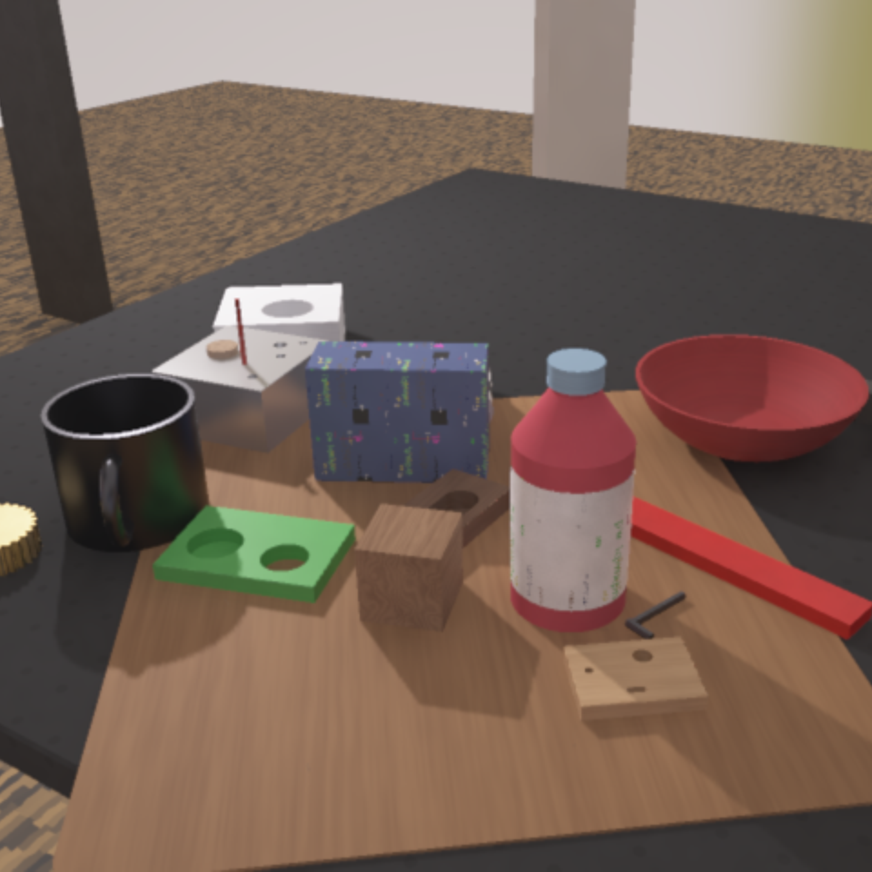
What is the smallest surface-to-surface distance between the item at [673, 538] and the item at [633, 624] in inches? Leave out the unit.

1.2

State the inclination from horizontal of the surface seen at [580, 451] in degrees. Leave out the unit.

55

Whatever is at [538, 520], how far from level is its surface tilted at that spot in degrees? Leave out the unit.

90

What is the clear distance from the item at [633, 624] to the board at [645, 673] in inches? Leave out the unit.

0.3

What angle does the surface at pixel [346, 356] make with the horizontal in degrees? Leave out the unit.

0

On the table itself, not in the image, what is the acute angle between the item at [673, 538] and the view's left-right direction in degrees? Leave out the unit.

47

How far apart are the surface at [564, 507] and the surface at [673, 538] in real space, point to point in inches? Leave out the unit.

5.1

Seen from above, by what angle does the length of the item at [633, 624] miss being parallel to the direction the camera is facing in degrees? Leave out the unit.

54

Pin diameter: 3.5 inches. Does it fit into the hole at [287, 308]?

no

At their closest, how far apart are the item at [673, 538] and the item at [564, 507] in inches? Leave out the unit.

1.7

